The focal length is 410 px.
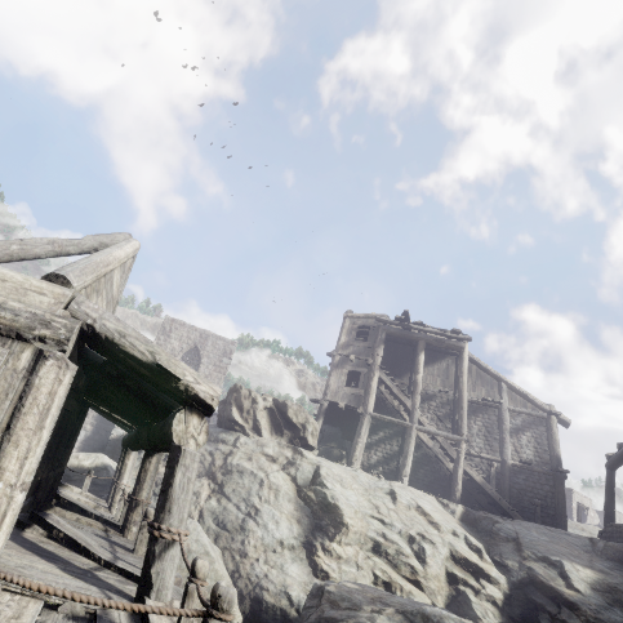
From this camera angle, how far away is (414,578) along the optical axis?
14.1 m

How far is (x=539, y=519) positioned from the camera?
63.9 feet

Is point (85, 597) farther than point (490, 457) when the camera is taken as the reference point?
No

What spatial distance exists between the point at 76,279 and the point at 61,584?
3.68 m

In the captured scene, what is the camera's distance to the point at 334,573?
13.1m

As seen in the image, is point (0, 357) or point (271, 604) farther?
point (271, 604)

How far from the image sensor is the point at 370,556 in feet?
46.4

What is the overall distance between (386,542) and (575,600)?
570 cm

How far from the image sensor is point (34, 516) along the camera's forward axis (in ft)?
21.8

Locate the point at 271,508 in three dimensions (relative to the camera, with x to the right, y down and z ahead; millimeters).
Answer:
(-1428, 6746, 14536)

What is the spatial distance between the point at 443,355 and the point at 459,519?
9.74m

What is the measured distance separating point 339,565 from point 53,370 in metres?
11.6

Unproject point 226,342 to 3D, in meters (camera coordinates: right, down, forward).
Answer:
(-6.89, 2.45, 32.76)

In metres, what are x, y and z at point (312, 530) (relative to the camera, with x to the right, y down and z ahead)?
(-0.02, 7.22, 14.13)

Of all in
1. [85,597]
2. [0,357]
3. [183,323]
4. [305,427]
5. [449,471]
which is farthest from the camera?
[183,323]

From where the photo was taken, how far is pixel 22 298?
16.8ft

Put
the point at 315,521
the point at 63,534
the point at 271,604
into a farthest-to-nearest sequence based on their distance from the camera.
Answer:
1. the point at 315,521
2. the point at 271,604
3. the point at 63,534

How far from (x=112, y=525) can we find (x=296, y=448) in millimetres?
7955

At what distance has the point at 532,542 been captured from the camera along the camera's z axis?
53.2 ft

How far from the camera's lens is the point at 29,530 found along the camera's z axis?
6.41 m

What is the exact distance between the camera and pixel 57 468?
851 centimetres

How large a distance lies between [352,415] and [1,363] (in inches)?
818

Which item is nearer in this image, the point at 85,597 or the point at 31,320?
the point at 85,597
